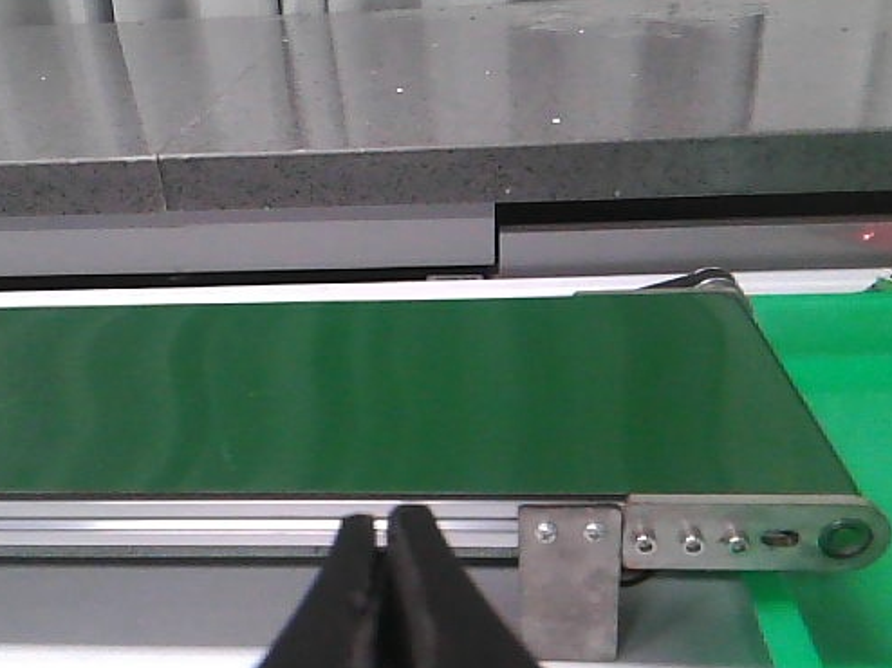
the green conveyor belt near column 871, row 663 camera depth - 30.8 cm.
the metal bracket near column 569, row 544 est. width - 3.3 cm.
